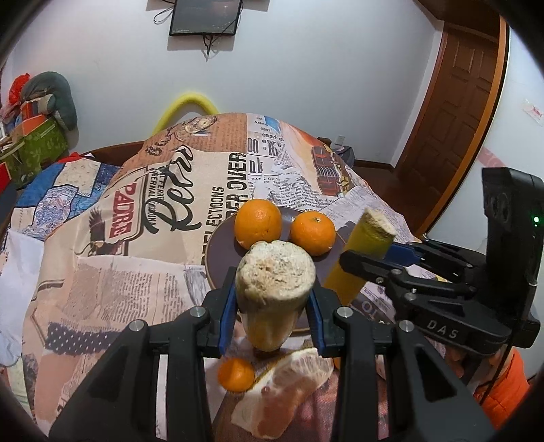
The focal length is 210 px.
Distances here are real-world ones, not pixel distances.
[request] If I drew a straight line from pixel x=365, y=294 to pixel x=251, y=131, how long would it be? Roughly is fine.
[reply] 19 in
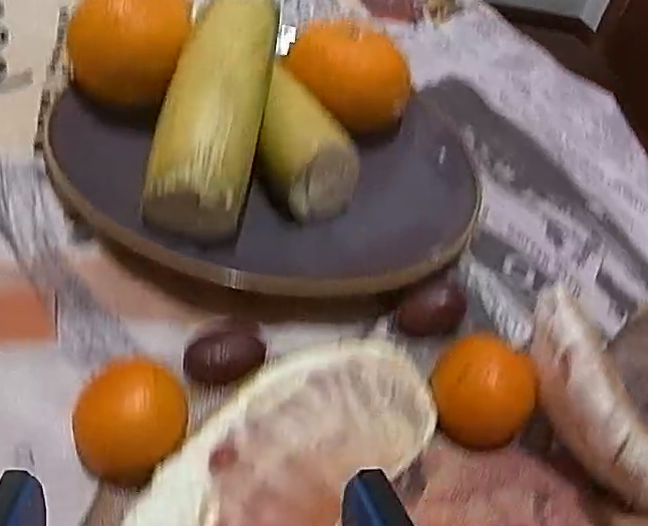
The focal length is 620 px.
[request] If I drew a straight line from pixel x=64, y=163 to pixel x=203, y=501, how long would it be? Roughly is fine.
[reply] 6 in
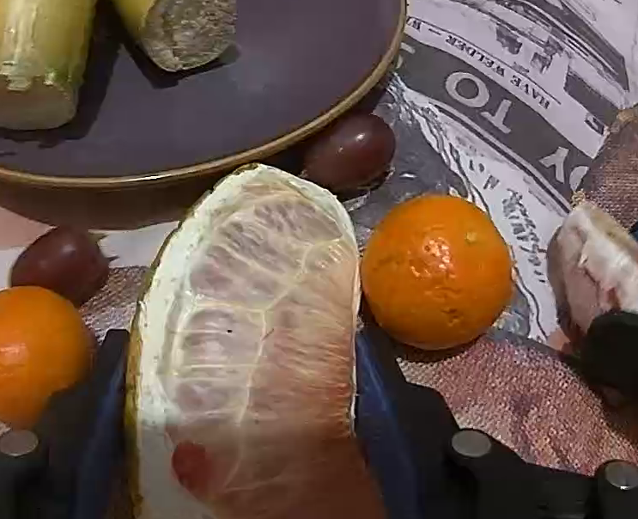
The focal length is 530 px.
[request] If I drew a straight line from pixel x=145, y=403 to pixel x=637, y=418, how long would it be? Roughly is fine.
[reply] 5 in
